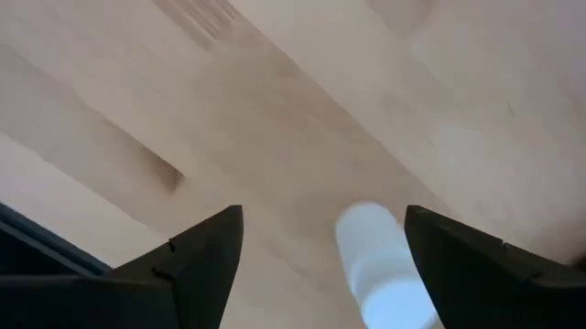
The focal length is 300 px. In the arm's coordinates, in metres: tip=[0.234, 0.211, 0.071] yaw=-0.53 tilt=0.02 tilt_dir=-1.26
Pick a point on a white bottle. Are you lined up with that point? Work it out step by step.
White bottle: at (387, 287)
Where the gripper would land: (309, 151)
Gap right in the image ≈ 0.032 m
Gap up in the image ≈ -0.043 m
Image right, in the arm's axes = (cos(yaw), sin(yaw)) = (cos(-0.53), sin(-0.53)) = (0.863, -0.506)
Image up, in the arm's axes = (-sin(yaw), cos(yaw)) = (0.506, 0.863)
Move = gap right × image right + gap up × image up = 0.032 × (0.863, -0.506) + (-0.043) × (0.506, 0.863) = (0.006, -0.053) m
Goal = tip + move = (0.234, 0.211) + (0.006, -0.053) = (0.240, 0.158) m
Length of the move = √(0.006² + (-0.053)²) = 0.053 m
Lined up (within 0.02 m)? 0.053 ≥ 0.02, so no
